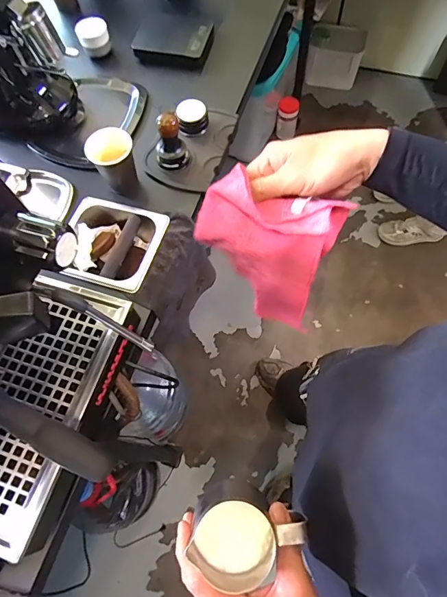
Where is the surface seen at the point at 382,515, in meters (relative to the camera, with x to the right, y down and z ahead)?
(0.127, 0.173, 0.311)

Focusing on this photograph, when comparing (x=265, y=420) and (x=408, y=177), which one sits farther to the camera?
(x=265, y=420)

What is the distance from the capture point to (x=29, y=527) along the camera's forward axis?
448 millimetres

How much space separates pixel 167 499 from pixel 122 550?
0.210 meters

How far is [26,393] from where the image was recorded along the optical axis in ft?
1.643

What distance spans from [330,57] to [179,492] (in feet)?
6.772

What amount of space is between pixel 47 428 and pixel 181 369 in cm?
113.6

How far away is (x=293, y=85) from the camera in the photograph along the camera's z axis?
1.789 m

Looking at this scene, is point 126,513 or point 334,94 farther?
point 334,94

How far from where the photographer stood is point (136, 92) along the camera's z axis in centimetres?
81.4

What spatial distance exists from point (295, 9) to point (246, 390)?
1.571 meters

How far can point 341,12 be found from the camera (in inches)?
73.22

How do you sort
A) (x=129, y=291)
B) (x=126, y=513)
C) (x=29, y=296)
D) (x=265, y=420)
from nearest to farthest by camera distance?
(x=29, y=296)
(x=129, y=291)
(x=126, y=513)
(x=265, y=420)

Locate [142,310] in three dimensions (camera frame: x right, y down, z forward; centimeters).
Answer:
(-13.2, 2.0, 64.0)

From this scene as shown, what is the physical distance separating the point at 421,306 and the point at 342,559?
1.427 meters

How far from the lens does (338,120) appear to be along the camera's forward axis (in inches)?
81.01

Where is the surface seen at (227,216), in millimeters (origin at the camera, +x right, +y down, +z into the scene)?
(4, -86, 408)

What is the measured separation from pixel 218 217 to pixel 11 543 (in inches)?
16.82

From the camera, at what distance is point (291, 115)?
184.3 centimetres

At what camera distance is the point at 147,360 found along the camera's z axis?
1.128m

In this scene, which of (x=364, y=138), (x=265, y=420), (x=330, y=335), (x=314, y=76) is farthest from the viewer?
(x=314, y=76)

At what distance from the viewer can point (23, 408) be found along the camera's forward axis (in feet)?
1.207

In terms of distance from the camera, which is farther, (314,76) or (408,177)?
(314,76)
